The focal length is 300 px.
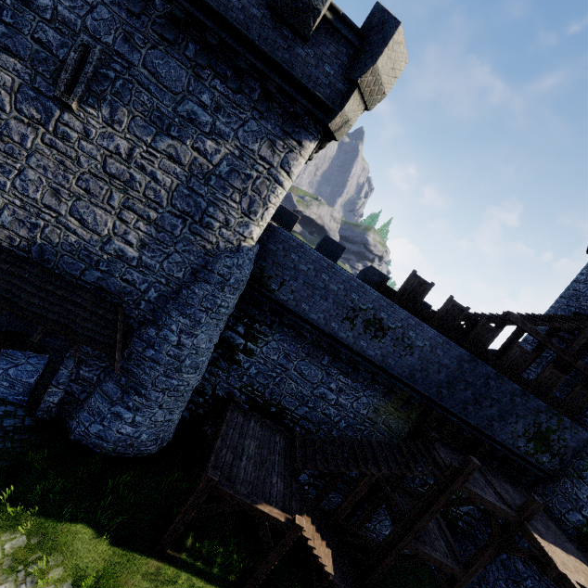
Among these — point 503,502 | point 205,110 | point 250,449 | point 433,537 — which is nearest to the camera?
point 205,110

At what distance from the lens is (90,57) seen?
8.18 meters

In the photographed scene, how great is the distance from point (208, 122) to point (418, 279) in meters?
10.3

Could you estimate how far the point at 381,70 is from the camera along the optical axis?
8729 mm

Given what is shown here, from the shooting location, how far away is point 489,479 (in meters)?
12.7

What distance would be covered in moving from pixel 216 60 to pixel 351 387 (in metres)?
13.2

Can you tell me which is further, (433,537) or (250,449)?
(433,537)

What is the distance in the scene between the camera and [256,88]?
907 centimetres

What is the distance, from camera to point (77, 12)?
795cm

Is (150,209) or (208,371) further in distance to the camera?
(208,371)

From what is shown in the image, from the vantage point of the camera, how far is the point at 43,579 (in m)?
7.33

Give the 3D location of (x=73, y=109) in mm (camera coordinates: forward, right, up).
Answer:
(8518, -6334, 5280)

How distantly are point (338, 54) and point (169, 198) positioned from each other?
22.0ft

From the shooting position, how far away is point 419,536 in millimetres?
11894

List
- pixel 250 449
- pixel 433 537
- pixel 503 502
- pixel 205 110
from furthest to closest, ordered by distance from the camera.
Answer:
pixel 433 537 → pixel 503 502 → pixel 250 449 → pixel 205 110

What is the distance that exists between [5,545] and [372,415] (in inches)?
505

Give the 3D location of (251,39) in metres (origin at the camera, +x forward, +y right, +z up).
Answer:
(8.24, -1.17, 7.05)

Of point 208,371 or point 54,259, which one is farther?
point 208,371

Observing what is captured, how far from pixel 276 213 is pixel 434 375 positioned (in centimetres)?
1095

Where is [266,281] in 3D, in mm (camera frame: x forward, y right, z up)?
(12247, -1132, 499)

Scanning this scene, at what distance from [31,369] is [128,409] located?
532 cm

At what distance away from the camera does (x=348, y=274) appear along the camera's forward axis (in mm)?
12196

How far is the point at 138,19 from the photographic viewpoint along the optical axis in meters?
8.14
